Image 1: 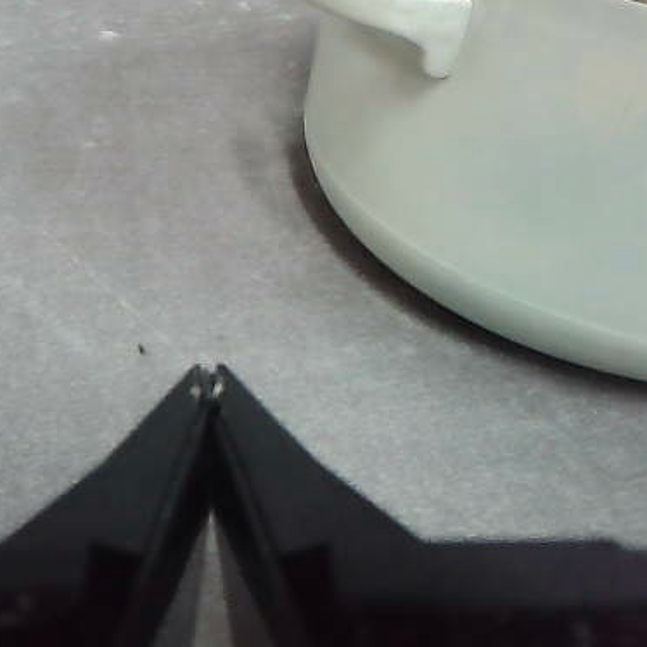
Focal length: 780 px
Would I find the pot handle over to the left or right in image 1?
right
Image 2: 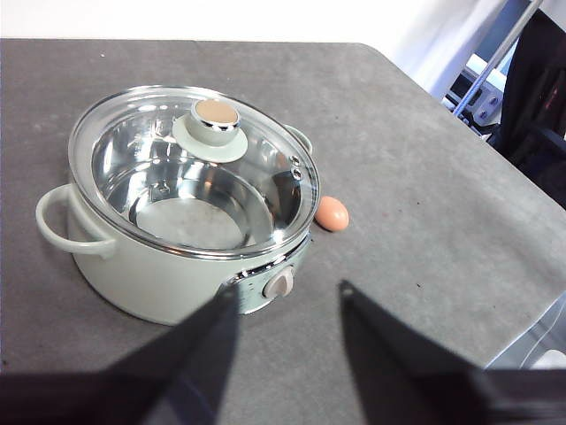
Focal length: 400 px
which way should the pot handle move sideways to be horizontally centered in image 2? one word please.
right
